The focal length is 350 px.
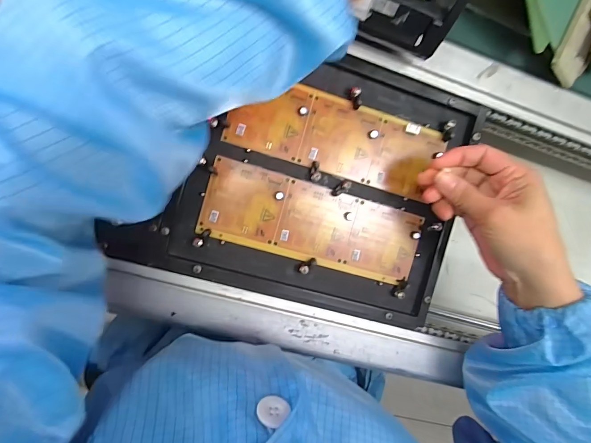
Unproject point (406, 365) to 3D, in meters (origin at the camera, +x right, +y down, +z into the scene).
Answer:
(0.112, 0.145, 0.354)

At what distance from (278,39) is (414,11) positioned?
0.156 m

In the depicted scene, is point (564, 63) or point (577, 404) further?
point (564, 63)

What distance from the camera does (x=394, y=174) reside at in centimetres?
34.9

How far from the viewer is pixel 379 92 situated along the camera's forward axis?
0.341 meters

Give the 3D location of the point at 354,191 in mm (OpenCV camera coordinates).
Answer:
(58, -30, 346)

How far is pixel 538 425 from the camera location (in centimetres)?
27.5

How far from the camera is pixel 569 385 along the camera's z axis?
266mm

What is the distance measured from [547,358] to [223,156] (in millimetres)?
304

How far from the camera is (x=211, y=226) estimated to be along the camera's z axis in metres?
0.330

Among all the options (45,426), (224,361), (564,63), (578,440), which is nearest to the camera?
(45,426)

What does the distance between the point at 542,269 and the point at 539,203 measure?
48mm

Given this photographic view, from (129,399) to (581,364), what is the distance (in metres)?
0.299

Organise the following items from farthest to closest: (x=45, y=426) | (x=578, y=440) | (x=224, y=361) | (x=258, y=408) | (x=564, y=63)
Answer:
(x=564, y=63)
(x=578, y=440)
(x=224, y=361)
(x=258, y=408)
(x=45, y=426)

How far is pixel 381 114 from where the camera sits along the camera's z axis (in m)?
0.342

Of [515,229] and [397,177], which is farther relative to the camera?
[397,177]

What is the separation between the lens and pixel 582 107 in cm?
35.9

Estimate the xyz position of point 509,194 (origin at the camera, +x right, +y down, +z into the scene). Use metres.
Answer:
(0.168, -0.022, 0.272)

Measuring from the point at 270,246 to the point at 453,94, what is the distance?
0.234 meters

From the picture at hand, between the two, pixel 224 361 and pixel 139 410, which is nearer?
pixel 139 410

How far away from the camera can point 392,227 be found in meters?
0.351

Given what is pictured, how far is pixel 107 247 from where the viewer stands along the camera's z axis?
0.311 meters

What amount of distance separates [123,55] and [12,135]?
0.177 feet
